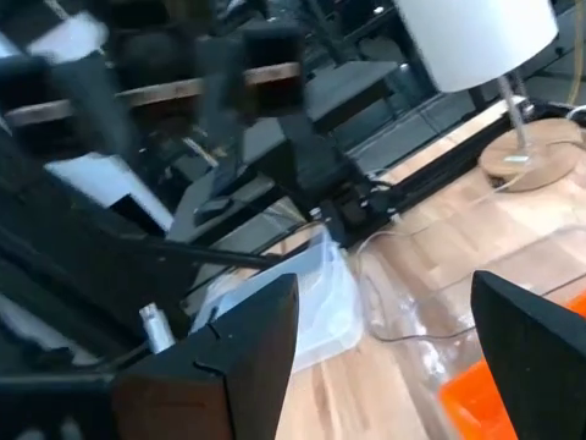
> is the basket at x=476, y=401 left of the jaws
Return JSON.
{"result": false}
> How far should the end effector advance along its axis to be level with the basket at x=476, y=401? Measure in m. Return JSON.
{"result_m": 0.14}
